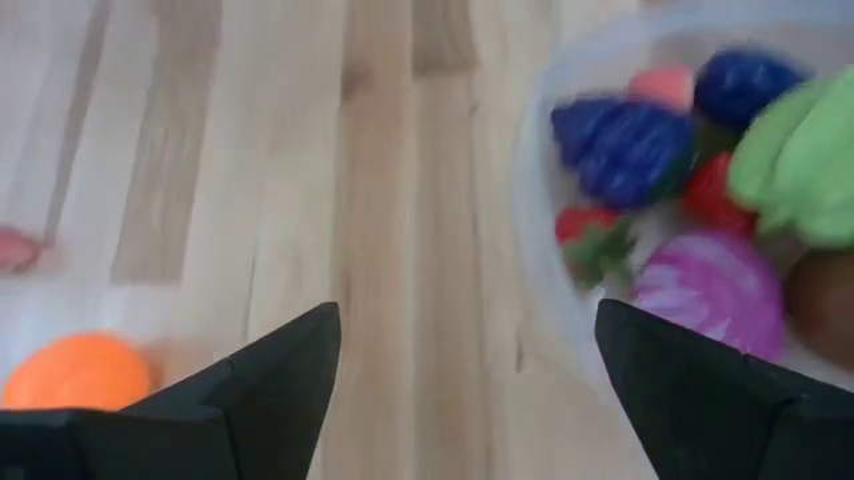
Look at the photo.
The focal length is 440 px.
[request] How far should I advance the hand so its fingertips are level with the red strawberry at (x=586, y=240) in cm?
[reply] 7.6 centimetres along the approach axis.
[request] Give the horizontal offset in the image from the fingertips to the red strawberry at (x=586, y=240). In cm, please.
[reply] It's 5.6 centimetres right.
